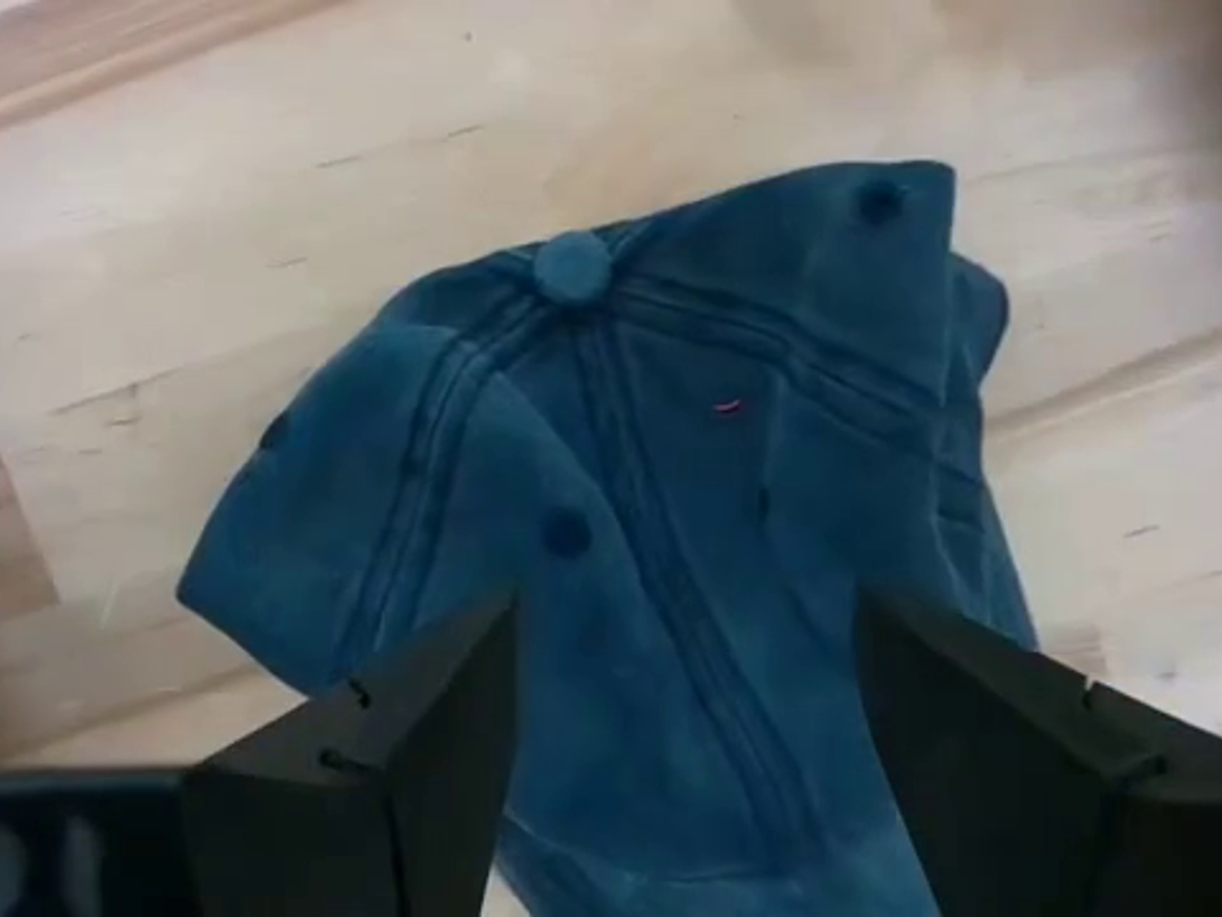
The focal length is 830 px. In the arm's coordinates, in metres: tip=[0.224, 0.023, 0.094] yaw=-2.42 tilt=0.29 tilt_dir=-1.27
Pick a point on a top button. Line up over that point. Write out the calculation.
Top button: at (574, 255)
Going straight down, the gripper lands at: (624, 520)
Error right in the picture ≈ -0.010 m
Error up in the picture ≈ 0.060 m
Picture right, in the arm's axes = (cos(yaw), sin(yaw)) = (cos(-2.42), sin(-2.42)) = (-0.751, -0.661)
Picture up, in the arm's axes = (-sin(yaw), cos(yaw)) = (0.661, -0.751)
Move = error right × picture right + error up × picture up = -0.010 × (-0.751, -0.661) + 0.060 × (0.661, -0.751) = (0.047, -0.038) m
New position = tip + move = (0.224, 0.023) + (0.047, -0.038) = (0.271, -0.015) m
Length of the move = √(0.047² + (-0.038)²) = 0.060 m
Lined up before moving (within 0.02 m)? 0.060 ≥ 0.02, so no
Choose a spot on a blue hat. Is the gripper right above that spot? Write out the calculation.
Blue hat: at (642, 421)
Going straight down, the gripper lands at: (624, 520)
Error right in the picture ≈ 0.006 m
Error up in the picture ≈ 0.022 m
Picture right, in the arm's axes = (cos(yaw), sin(yaw)) = (cos(-2.42), sin(-2.42)) = (-0.751, -0.661)
Picture up, in the arm's axes = (-sin(yaw), cos(yaw)) = (0.661, -0.751)
Move = error right × picture right + error up × picture up = 0.006 × (-0.751, -0.661) + 0.022 × (0.661, -0.751) = (0.010, -0.020) m
New position = tip + move = (0.224, 0.023) + (0.010, -0.020) = (0.234, 0.003) m
Length of the move = √(0.010² + (-0.020)²) = 0.022 m
Lined up (within 0.02 m)? 0.022 ≥ 0.02, so no
